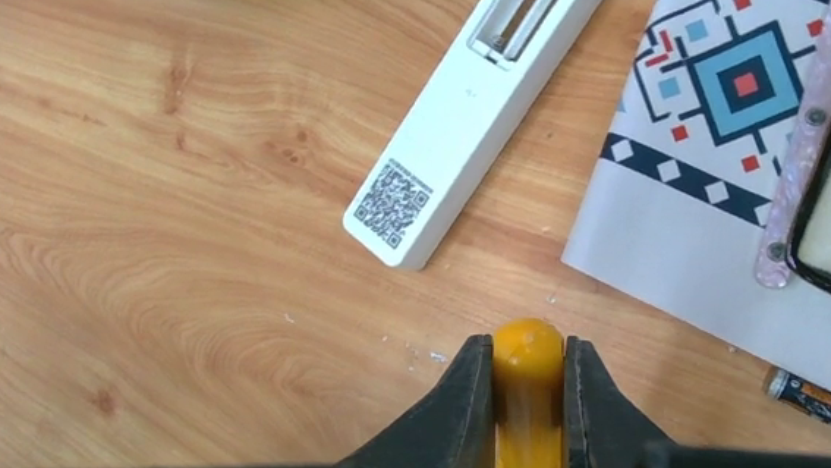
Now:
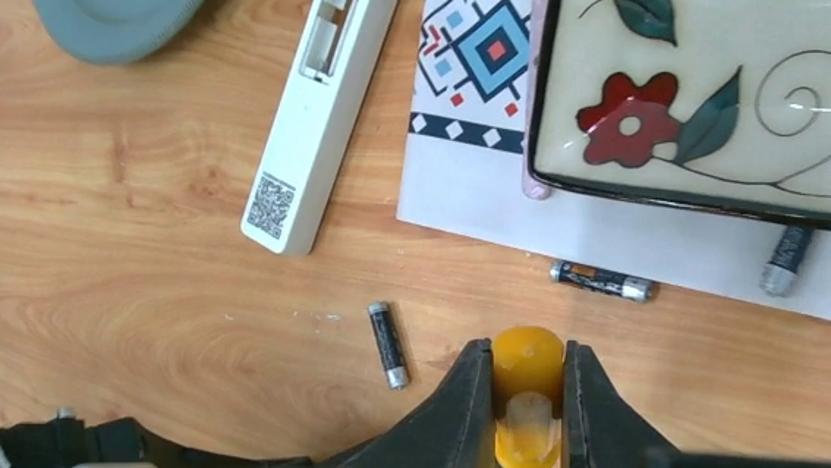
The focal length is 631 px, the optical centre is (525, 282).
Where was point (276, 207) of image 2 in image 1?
[399, 208]
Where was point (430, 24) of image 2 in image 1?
[662, 28]
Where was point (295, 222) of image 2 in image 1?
[421, 232]
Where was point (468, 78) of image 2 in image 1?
[699, 110]
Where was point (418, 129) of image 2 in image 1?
[619, 158]
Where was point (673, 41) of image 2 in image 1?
out of view
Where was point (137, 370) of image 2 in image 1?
[148, 351]
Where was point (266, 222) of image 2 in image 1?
[380, 222]
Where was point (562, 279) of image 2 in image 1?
[785, 397]
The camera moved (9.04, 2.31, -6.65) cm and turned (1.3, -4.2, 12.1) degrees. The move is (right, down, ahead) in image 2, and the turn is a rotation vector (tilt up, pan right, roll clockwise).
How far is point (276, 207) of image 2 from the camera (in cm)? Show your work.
Match in image 1: (399, 208)
Lens distortion: small
Without the rotation = (399, 208) rotated by (-1.3, 4.2, -12.1) degrees = (435, 246)
Shift in x = 435 - 276 = 159 px
Pixels from centre = 435 - 525 = -90 px
Depth = (focal length * move right - pixels from centre * move ahead) / shift = (631 * 9.04 - (-90) * (-6.65)) / 159 = (5704.24 - 598.5) / 159 = 5105.74 / 159 = 32.1 cm
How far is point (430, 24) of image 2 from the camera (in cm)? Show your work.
Match in image 1: (662, 28)
Lens distortion: small
Without the rotation = (662, 28) rotated by (-1.3, 4.2, -12.1) degrees = (654, 13)
Shift in x = 654 - 430 = 224 px
Pixels from centre = 654 - 525 = 129 px
Depth = (focal length * move right - pixels from centre * move ahead) / shift = (631 * 9.04 - 129 * (-6.65)) / 224 = (5704.24 - (-857.85)) / 224 = 6562.09 / 224 = 29.3 cm
